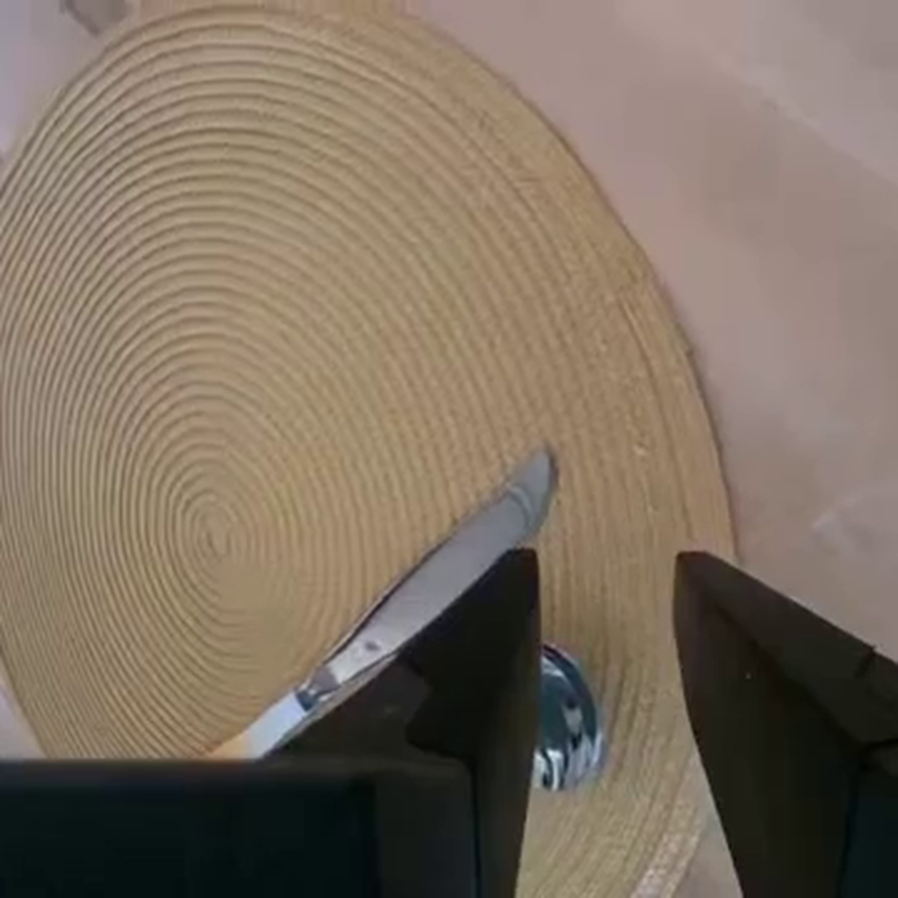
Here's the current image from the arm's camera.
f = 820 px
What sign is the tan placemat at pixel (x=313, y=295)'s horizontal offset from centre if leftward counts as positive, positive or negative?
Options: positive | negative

positive

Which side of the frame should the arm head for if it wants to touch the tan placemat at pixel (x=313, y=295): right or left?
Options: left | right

left

